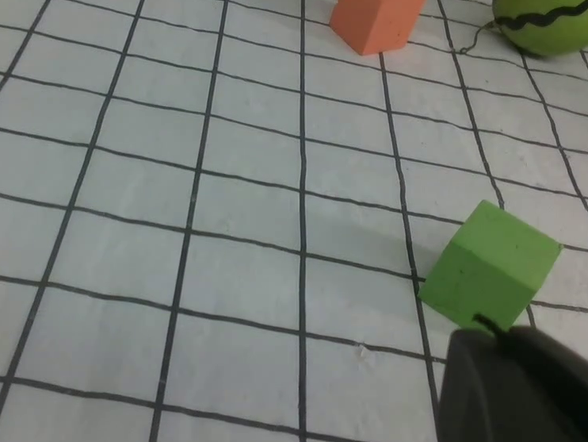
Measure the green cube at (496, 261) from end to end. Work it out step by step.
Actual span ≈ 4.8 cm
Edge pixels: (455, 324), (523, 221)
Apparent span = √((523 − 455)² + (324 − 221)²) = 123 px
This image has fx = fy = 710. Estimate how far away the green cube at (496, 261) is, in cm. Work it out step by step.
Distance from the camera = focal length × actual span / apparent span = 710 × 4.8 / 123 = 27.7 cm
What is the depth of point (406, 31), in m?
0.431
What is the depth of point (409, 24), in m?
0.426
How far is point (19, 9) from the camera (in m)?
0.383
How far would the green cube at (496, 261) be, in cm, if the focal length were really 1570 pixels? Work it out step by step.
Distance from the camera = focal length × actual span / apparent span = 1570 × 4.8 / 123 = 61.3 cm
